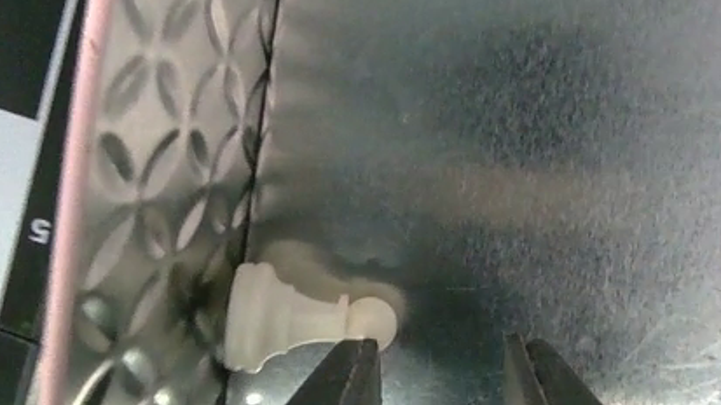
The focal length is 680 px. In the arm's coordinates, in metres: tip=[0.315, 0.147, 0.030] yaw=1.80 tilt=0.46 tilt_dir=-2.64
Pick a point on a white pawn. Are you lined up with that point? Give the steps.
White pawn: pixel (285, 311)
Going straight down, the gripper lands at: (451, 354)
Offset right in the picture ≈ -0.025 m
Offset up in the picture ≈ 0.008 m
Picture right, in the arm's axes = (cos(yaw), sin(yaw)) = (cos(1.80), sin(1.80)) = (-0.227, 0.974)
Picture up, in the arm's axes = (-sin(yaw), cos(yaw)) = (-0.974, -0.227)
Move = offset right · picture right + offset up · picture up = -0.025 · (-0.227, 0.974) + 0.008 · (-0.974, -0.227) = (-0.002, -0.026) m
New position = tip + move = (0.315, 0.147) + (-0.002, -0.026) = (0.313, 0.121) m
Distance to move = √((-0.002)² + (-0.026)²) = 0.026 m
Lined up (within 0.02 m)? 0.026 ≥ 0.02, so no
